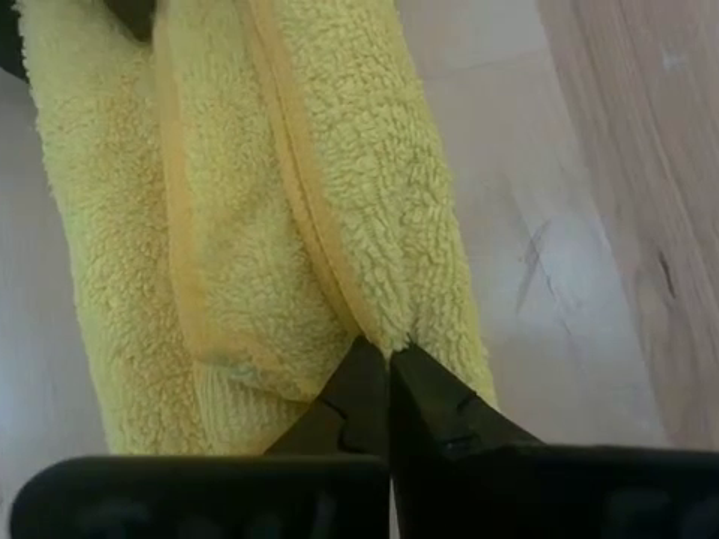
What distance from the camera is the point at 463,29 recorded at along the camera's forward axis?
0.438ft

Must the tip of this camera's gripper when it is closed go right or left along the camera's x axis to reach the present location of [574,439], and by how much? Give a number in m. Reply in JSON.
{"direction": "right", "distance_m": 0.046}

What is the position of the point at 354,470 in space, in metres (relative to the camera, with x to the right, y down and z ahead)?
(0.000, 0.015, 0.035)

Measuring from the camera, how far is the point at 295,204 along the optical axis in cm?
10.1

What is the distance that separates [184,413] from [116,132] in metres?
0.074

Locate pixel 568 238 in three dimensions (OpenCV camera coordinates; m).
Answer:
(0.050, -0.007, 0.122)

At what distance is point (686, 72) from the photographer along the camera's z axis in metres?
0.126

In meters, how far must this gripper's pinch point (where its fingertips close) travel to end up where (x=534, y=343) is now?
0.039

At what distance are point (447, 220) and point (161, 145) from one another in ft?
0.244

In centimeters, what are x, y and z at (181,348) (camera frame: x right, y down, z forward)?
(-4.2, 1.9, 11.3)

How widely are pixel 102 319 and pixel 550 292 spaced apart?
0.353ft

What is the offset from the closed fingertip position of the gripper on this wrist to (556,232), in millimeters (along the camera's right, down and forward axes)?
(45, -28, 13)

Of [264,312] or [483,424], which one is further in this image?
[264,312]

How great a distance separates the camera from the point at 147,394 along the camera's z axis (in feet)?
0.360

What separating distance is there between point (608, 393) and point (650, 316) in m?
0.020

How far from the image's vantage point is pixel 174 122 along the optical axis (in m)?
0.116

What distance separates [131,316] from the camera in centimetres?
11.2

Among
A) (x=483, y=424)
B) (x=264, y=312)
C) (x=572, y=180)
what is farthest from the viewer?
(x=572, y=180)

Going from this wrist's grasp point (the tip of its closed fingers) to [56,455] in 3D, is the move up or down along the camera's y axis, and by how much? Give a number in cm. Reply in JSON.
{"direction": "down", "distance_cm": 3.1}

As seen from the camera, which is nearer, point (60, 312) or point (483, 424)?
point (483, 424)

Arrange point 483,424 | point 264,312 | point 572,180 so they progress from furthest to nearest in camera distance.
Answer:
point 572,180 → point 264,312 → point 483,424

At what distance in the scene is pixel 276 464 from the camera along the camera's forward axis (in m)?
0.035

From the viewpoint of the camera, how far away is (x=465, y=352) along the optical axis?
0.102m

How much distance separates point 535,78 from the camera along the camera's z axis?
0.425ft

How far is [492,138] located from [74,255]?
0.111m

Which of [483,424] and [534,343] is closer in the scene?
[483,424]
